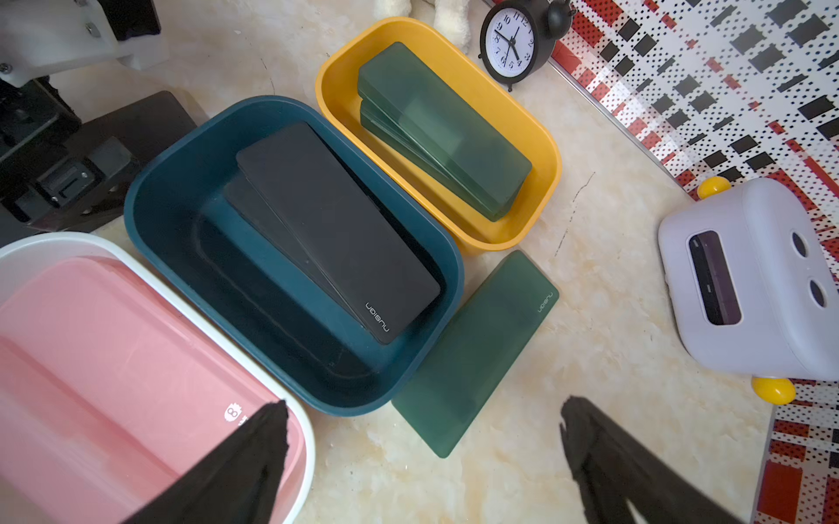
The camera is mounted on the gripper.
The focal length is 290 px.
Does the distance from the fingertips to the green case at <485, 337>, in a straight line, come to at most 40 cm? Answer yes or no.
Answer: yes
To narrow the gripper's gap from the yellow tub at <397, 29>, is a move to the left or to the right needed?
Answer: left
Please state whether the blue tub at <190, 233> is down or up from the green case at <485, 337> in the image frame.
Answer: up
